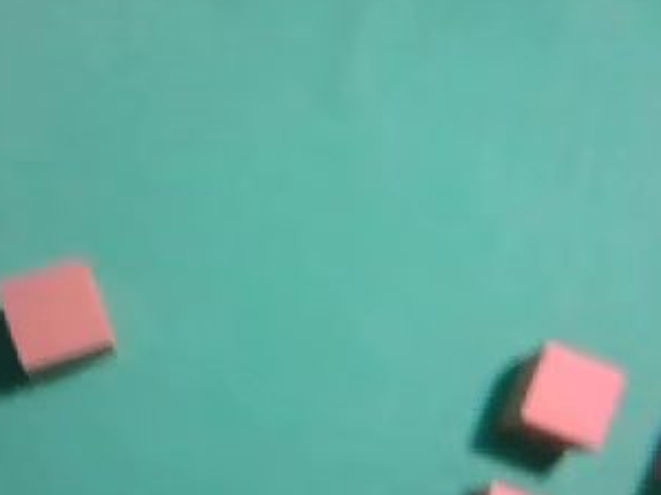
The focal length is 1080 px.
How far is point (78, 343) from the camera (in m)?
0.347
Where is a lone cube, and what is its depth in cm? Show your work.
Location: (51, 319)
Edge pixels: (40, 269), (72, 366)
Span in the image = √((72 − 40)² + (366 − 269)²) = 102 px
Real span ≈ 3.2 cm
Distance = focal length × real span / span in the image = 1080 × 3.2 / 102 = 33.9 cm
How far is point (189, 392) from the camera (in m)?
0.377
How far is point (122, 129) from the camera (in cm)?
38.8
